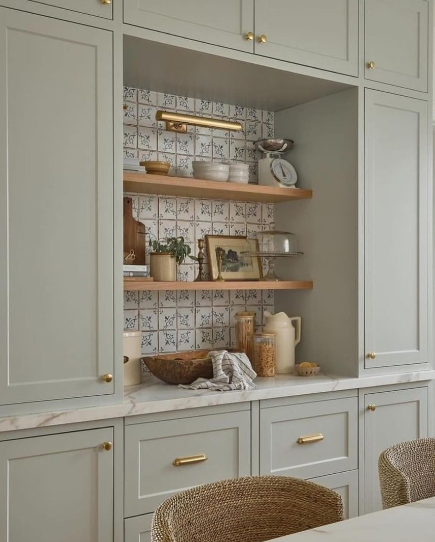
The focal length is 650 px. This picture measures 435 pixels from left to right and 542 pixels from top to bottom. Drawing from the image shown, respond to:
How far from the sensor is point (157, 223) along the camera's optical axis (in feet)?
9.45

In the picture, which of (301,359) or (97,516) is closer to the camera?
(97,516)

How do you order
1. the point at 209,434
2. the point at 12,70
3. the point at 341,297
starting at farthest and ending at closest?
the point at 341,297 > the point at 209,434 > the point at 12,70

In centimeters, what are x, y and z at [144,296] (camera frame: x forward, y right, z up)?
(283, -32, -11)

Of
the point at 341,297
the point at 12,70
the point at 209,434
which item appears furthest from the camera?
the point at 341,297

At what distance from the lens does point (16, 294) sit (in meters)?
1.99

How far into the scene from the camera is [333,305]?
295cm

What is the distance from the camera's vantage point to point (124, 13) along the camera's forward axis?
2184 mm

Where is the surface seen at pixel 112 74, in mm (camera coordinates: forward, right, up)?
(2179, -352, 661)

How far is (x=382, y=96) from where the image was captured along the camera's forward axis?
2.92m

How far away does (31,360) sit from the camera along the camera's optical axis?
6.63 ft

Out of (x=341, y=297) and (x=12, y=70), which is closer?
(x=12, y=70)

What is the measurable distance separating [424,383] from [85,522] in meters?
1.72

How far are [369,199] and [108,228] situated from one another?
4.12ft

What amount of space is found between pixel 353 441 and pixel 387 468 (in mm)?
1225

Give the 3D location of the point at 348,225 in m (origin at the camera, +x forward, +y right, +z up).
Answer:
(2.88, 0.57, 0.20)

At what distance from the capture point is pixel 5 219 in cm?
197

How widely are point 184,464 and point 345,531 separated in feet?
3.91

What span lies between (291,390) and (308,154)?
114cm

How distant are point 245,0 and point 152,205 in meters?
0.92

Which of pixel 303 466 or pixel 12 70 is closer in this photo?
pixel 12 70

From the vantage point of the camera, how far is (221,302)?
122 inches

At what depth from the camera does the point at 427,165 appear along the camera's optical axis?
3.10 m
